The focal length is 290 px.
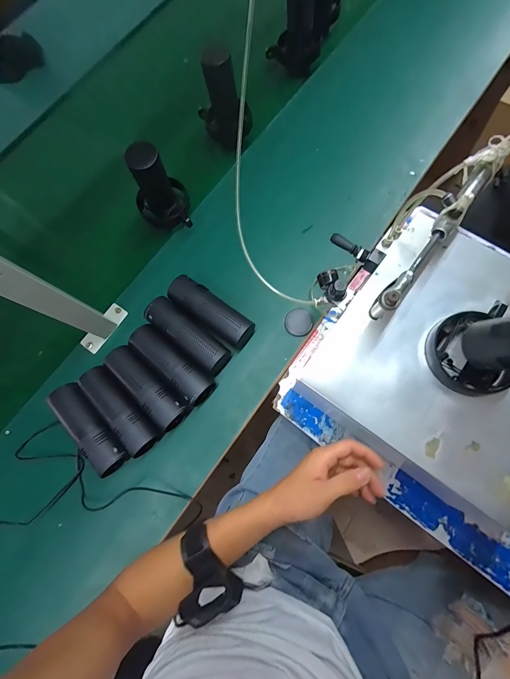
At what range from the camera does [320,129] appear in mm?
633

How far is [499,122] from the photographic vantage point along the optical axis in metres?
1.089

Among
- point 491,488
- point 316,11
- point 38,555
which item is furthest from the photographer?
point 316,11

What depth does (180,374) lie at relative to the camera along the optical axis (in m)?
0.481

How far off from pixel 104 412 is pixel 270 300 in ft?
1.121

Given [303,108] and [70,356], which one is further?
[303,108]

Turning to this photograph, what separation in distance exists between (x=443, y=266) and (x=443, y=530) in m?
0.402

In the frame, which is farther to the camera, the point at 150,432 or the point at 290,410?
the point at 290,410

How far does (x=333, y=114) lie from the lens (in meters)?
0.643

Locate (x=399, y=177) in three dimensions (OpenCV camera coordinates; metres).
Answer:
(0.291, -0.327, 0.590)

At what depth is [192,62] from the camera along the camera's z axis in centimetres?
56.6

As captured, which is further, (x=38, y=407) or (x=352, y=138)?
(x=352, y=138)

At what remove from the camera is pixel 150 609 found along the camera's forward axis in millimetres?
327

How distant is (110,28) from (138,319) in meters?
1.160

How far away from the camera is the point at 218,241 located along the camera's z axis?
0.570m

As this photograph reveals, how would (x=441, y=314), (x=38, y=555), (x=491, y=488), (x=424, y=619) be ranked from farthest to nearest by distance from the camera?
1. (x=38, y=555)
2. (x=424, y=619)
3. (x=441, y=314)
4. (x=491, y=488)

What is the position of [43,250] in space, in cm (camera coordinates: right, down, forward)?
(-45.2, -19.0, 62.4)

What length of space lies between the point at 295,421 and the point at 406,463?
19.1 centimetres

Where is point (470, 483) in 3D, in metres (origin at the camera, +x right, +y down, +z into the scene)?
(0.242, 0.161, 0.327)

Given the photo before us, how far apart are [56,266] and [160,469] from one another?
1.682ft

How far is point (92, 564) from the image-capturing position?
0.497 meters

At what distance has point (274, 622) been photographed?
1.101 feet

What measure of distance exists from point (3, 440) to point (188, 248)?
48.6 centimetres
